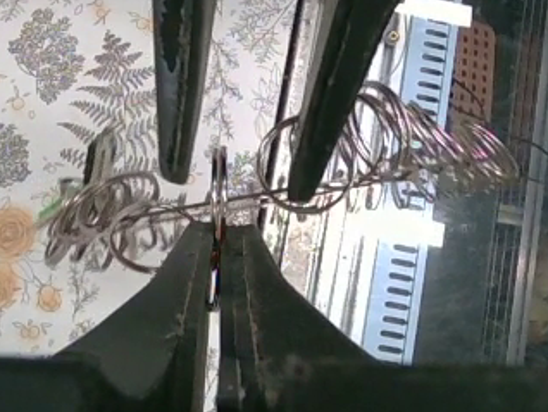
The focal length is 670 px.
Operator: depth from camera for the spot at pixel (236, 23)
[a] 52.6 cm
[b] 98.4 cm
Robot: a
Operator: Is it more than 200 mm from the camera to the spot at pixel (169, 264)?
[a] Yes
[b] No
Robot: b
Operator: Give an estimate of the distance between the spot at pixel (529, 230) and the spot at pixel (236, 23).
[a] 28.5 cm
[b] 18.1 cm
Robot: a
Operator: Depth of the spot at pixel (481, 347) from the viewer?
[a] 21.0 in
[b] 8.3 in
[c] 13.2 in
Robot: a
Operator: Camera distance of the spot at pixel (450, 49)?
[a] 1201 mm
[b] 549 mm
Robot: b
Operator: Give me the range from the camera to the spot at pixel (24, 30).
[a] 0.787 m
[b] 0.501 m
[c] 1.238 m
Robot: b
